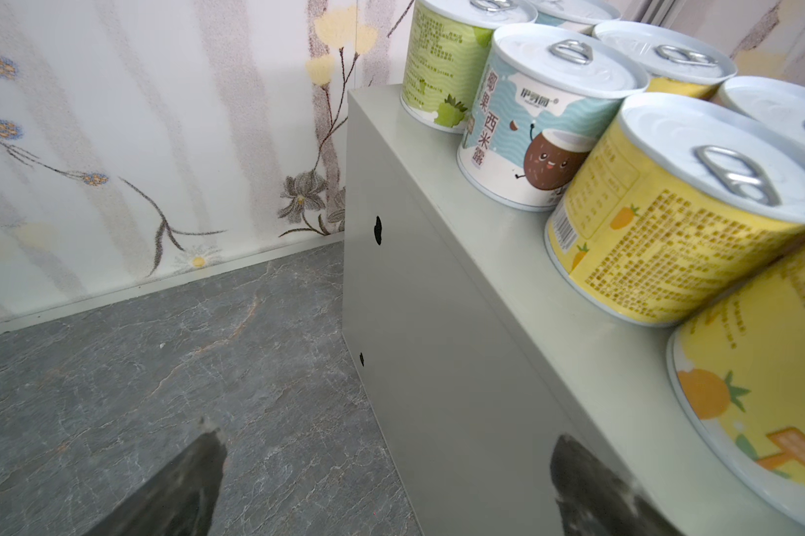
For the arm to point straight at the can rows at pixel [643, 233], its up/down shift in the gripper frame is 4.1 cm up.
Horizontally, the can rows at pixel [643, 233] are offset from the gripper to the right.
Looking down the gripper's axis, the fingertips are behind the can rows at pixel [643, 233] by 4.9 cm.
